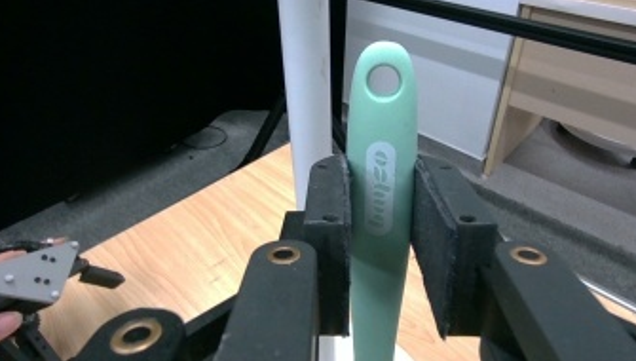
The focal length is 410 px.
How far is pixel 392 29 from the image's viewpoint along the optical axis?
1581 millimetres

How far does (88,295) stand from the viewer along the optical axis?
20.42 inches

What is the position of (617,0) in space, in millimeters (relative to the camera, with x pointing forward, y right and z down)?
(1028, 805, -481)

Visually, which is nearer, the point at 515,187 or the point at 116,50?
the point at 116,50

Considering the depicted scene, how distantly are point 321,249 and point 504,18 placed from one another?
3.553ft

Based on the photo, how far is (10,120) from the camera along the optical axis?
1.19 meters

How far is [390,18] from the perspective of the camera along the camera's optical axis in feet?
5.12

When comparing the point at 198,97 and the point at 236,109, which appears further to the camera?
the point at 236,109

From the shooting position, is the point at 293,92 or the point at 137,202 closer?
the point at 293,92

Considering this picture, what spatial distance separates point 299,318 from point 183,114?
167.7 cm

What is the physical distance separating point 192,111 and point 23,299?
1381mm

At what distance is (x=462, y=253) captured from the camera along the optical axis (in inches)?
2.91

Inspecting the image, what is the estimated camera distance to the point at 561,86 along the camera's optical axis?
4.162 feet

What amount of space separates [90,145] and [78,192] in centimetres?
17.8

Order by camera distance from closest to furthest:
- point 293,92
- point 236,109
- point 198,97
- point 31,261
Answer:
point 293,92 < point 31,261 < point 198,97 < point 236,109

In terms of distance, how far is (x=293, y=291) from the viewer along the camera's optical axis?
6.1 cm

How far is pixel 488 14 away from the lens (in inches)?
39.08

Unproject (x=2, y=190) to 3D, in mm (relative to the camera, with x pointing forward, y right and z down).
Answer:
(1265, -919, 29)

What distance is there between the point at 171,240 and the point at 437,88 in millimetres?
1260

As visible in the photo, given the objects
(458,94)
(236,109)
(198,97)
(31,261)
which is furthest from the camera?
(236,109)

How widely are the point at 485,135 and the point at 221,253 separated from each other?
1.25 meters

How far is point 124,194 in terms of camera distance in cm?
159.3

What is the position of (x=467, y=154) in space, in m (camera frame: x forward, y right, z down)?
(1.605, 0.599, -0.102)
